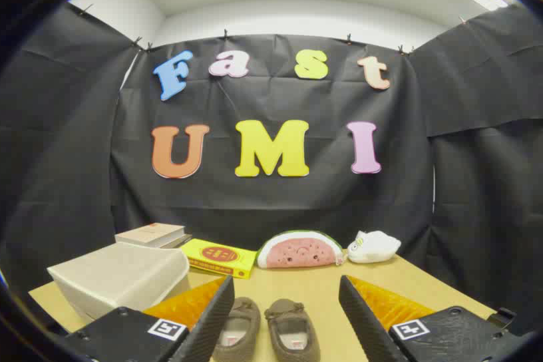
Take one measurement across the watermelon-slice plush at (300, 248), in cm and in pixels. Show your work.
Actual span ≈ 27.6 cm
Edge pixels: (259, 251), (340, 247)
Span in the image = √((340 − 259)² + (251 − 247)²) = 81 px
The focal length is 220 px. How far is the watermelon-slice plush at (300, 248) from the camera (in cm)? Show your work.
Depth = focal length × actual span / span in the image = 220 × 27.6 / 81 = 75.0 cm
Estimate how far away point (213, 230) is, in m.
0.987
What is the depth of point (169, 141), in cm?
99.7
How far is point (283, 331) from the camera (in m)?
0.276
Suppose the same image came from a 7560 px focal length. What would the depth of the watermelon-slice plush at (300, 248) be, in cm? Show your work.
Depth = focal length × actual span / span in the image = 7560 × 27.6 / 81 = 2576.0 cm
